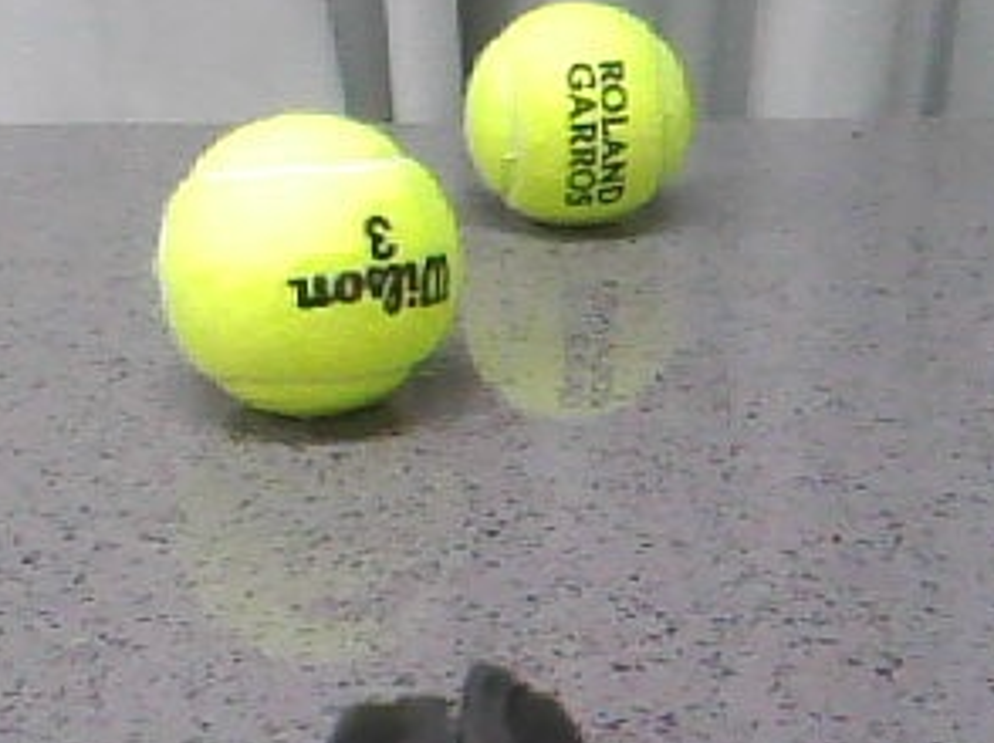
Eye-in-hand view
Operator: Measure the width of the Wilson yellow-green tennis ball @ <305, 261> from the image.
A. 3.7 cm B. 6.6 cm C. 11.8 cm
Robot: B. 6.6 cm
